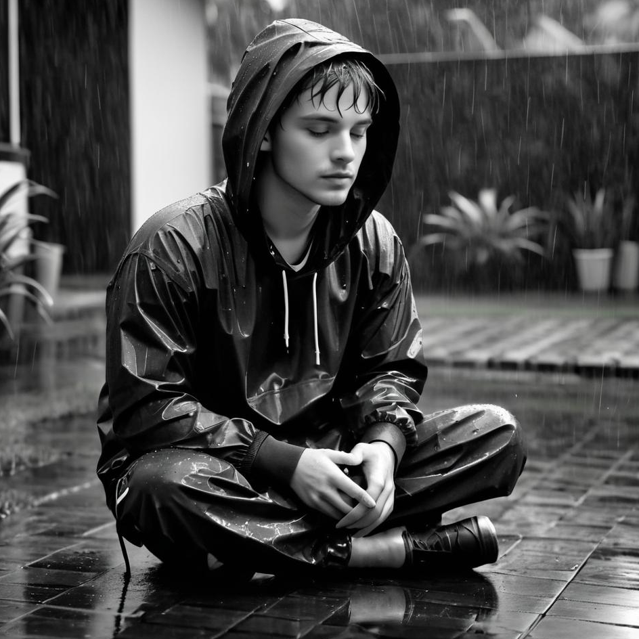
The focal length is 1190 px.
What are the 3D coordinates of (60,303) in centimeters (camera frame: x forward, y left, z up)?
(1032, 225, 14)

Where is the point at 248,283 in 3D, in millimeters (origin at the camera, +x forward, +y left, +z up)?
(3250, 196, 97)

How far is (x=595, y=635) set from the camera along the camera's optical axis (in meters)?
2.73

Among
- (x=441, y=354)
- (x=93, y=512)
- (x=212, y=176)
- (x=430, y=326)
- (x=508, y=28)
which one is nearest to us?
(x=93, y=512)

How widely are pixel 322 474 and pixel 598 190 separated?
39.4ft

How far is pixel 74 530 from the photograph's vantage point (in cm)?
383

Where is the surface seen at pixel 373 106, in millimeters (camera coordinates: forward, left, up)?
(3279, -151, 588)

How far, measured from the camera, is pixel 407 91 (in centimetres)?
1522

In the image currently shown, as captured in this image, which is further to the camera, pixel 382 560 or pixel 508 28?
pixel 508 28

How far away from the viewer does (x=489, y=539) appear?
325cm

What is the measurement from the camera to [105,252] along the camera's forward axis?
1225 cm

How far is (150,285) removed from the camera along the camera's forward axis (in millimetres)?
3051

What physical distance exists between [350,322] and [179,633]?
42.9 inches

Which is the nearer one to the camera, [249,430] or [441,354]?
[249,430]

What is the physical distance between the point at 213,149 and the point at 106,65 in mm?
2655

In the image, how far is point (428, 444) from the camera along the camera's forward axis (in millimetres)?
3339

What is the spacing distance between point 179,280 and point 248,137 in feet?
1.42

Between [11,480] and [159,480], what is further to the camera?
[11,480]

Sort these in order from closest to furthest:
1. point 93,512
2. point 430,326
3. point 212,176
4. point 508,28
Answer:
point 93,512 → point 430,326 → point 212,176 → point 508,28

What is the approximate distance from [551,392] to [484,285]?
7.56m

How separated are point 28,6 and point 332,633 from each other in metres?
9.77

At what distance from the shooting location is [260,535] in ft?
9.88

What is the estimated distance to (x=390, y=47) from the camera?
3042 centimetres
